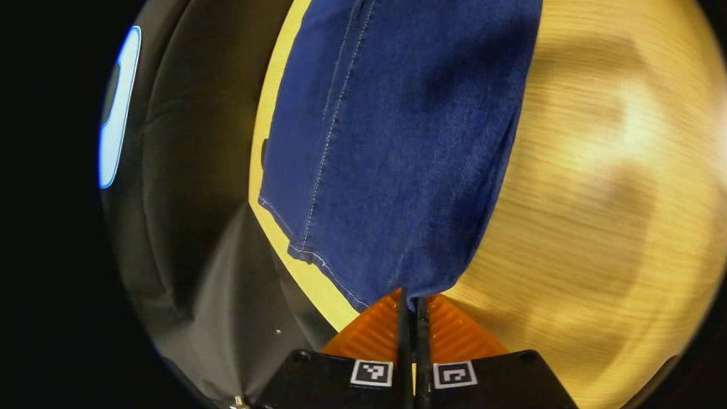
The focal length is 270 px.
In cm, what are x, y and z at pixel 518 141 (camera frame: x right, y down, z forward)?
(5.8, -2.7, 8.7)

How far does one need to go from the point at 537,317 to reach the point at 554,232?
0.151 feet

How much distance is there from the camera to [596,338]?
6.6cm

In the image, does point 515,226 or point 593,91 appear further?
point 515,226

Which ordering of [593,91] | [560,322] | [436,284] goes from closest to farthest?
1. [593,91]
2. [560,322]
3. [436,284]

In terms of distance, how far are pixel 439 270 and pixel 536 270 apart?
0.161ft

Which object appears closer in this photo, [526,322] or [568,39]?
[568,39]

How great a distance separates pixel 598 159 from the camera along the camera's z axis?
0.205 feet

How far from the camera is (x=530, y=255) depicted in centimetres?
9.0

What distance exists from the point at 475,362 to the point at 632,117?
10.4 cm

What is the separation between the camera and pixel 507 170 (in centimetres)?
9.4

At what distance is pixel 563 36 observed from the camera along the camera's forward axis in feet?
0.19

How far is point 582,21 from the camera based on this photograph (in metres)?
0.05

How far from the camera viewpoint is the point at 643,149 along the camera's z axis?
1.88 inches

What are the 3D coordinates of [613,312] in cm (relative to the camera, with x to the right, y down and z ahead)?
(9.0, 5.3, 6.1)

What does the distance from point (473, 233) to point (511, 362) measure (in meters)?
0.07

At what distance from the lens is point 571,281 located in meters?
0.08

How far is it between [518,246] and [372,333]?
7.1cm

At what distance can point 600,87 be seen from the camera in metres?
0.06

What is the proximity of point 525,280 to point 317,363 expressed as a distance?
0.09 m

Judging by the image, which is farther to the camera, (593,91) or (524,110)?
(524,110)

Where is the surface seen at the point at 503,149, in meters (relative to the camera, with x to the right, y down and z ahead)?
(0.054, -0.024, 0.092)

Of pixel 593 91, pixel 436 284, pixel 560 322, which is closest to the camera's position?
pixel 593 91
